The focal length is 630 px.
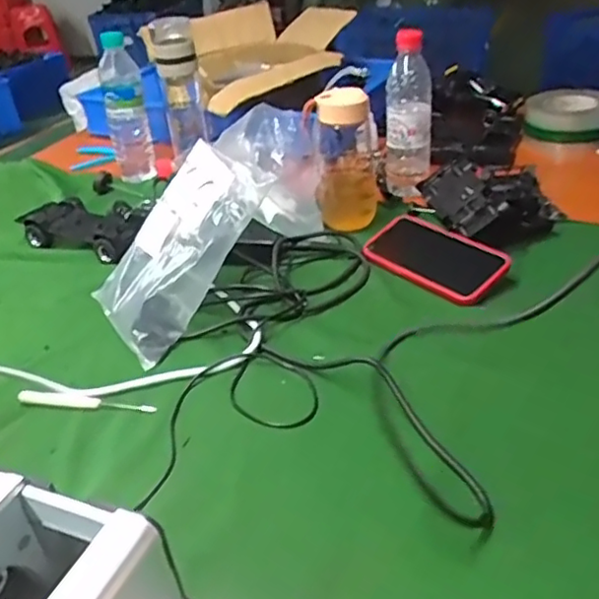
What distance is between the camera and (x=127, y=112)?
0.990 meters

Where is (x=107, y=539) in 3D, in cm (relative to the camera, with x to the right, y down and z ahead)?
(-8.8, 11.0, 29.0)

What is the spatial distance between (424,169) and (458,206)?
0.497 feet

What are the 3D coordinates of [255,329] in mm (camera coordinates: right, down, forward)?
(-45, 31, 645)

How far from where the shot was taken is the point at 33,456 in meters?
0.552

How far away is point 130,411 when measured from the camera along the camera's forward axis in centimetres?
57.7

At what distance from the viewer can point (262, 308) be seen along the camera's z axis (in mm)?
686

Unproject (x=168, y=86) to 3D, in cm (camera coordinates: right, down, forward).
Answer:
(-21.5, -35.2, 104.3)

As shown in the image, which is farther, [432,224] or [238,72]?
[238,72]

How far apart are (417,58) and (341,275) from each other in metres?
0.344

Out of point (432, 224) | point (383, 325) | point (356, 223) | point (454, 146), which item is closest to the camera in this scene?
point (383, 325)

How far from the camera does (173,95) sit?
1.057 meters

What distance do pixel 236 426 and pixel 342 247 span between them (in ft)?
1.025

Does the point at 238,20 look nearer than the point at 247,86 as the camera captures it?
No

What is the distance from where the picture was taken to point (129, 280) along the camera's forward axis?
0.684 m

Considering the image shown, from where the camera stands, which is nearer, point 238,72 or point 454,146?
point 454,146

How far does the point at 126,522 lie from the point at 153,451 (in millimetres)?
253

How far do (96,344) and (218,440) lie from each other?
212 millimetres

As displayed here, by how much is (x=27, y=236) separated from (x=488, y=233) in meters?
0.621

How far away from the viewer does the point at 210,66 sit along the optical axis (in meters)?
1.460

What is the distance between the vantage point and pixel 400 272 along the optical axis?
0.735 meters

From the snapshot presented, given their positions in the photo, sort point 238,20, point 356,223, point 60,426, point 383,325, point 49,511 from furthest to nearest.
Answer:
1. point 238,20
2. point 356,223
3. point 383,325
4. point 60,426
5. point 49,511

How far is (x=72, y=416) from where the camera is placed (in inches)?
22.86
